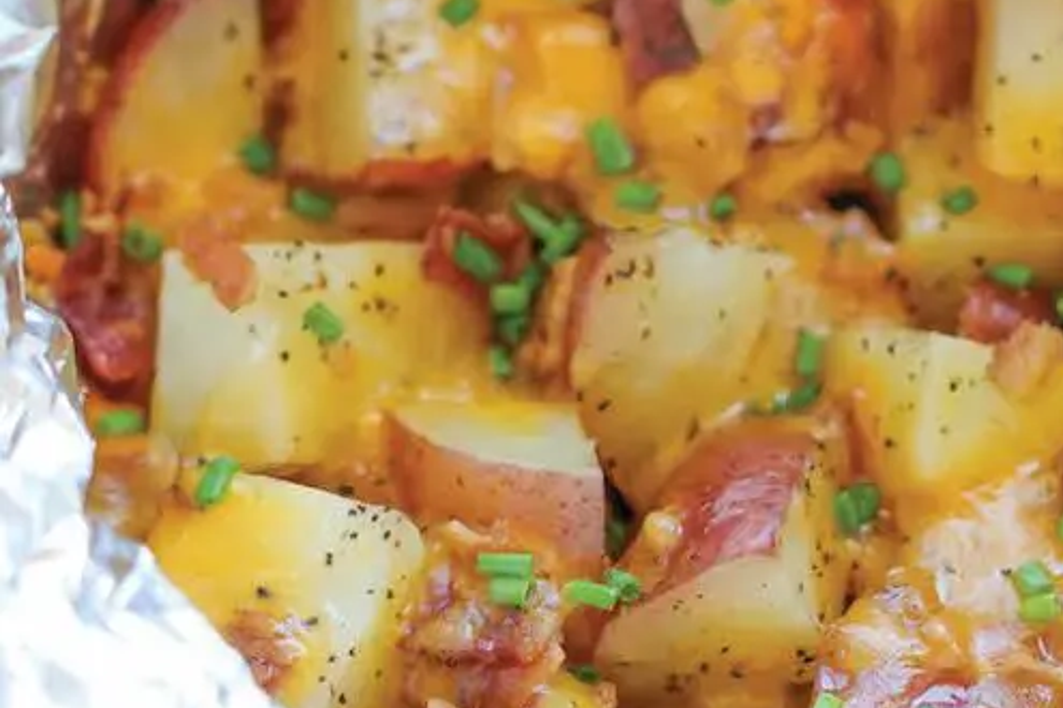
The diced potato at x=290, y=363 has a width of 3 cm.
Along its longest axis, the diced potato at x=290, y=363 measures 4 cm.
